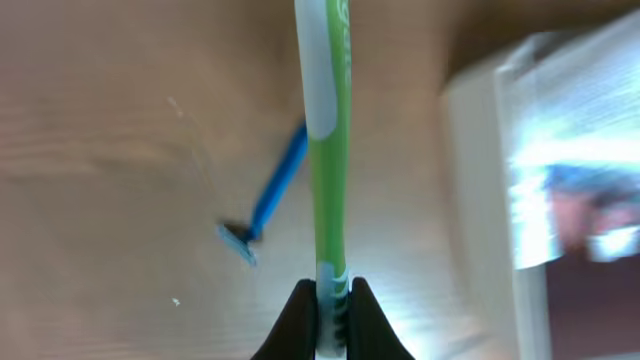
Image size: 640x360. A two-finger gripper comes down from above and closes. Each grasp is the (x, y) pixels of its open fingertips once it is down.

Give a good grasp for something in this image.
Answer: [[453, 204], [541, 175]]

